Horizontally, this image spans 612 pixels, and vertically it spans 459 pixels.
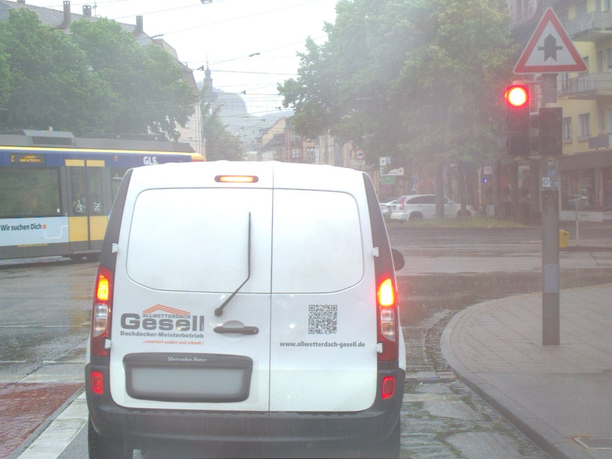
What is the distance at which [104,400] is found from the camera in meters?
6.89

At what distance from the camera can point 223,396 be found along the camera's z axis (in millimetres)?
6834

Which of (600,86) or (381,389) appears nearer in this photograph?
(381,389)

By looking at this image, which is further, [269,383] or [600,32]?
[600,32]

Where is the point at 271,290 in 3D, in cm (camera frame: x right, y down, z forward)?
(-18, 31, 683)

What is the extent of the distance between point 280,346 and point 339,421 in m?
0.50

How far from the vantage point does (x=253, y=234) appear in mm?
6855

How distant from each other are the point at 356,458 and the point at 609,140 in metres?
5.77

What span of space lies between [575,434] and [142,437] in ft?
10.6

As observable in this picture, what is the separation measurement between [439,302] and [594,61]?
27.9 feet

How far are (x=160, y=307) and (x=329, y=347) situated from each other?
2.98 feet

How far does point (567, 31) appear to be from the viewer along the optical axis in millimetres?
14703

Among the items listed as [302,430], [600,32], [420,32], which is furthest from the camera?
[420,32]

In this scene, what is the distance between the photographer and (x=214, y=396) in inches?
269

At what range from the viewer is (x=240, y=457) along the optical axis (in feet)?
22.1

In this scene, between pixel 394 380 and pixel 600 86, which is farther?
pixel 600 86

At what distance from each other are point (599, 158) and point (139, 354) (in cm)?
622

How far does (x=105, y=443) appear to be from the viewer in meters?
6.79

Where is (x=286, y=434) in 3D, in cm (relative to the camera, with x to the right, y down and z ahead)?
(-10, 104, 669)

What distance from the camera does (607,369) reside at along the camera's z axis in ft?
41.6

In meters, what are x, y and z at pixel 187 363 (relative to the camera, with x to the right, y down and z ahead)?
(-0.62, 0.70, 6.85)

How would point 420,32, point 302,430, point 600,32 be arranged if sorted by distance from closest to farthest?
point 302,430 < point 600,32 < point 420,32

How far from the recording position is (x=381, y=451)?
22.3ft
